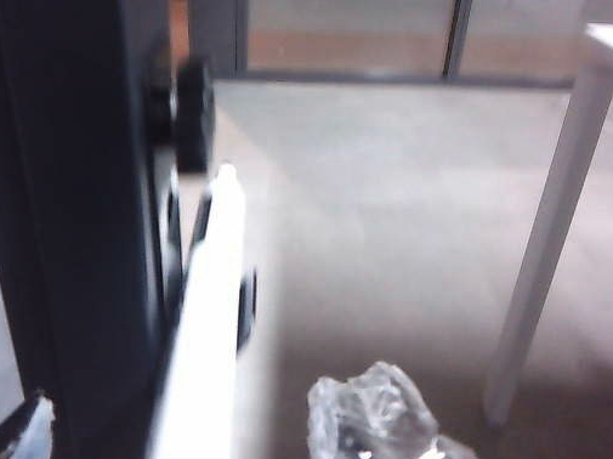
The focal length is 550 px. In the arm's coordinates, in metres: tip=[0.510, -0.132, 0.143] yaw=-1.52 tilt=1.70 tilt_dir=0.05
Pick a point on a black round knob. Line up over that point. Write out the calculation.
Black round knob: at (193, 118)
Spot straight below the gripper: (185, 435)
Error right in the image ≈ 0.001 m
Error up in the image ≈ 0.025 m
Image right, in the arm's axes = (cos(yaw), sin(yaw)) = (cos(-1.52), sin(-1.52)) = (0.051, -0.999)
Image up, in the arm's axes = (-sin(yaw), cos(yaw)) = (0.999, 0.051)
Move = error right · image right + error up · image up = 0.001 · (0.051, -0.999) + 0.025 · (0.999, 0.051) = (0.025, 0.000) m
Target = tip + move = (0.510, -0.132) + (0.025, 0.000) = (0.535, -0.132) m
Length of the move = √(0.025² + 0.000²) = 0.025 m
Already lined up (within 0.02 m)? 0.025 ≥ 0.02, so no
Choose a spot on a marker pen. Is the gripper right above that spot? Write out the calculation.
Marker pen: at (210, 307)
Spot straight below the gripper: (185, 435)
Error right in the image ≈ 0.003 m
Error up in the image ≈ 0.032 m
Image right, in the arm's axes = (cos(yaw), sin(yaw)) = (cos(-1.52), sin(-1.52)) = (0.051, -0.999)
Image up, in the arm's axes = (-sin(yaw), cos(yaw)) = (0.999, 0.051)
Move = error right · image right + error up · image up = 0.003 · (0.051, -0.999) + 0.032 · (0.999, 0.051) = (0.032, -0.001) m
Target = tip + move = (0.510, -0.132) + (0.032, -0.001) = (0.542, -0.133) m
Length of the move = √(0.032² + (-0.001)²) = 0.032 m
Lined up (within 0.02 m)? 0.032 ≥ 0.02, so no
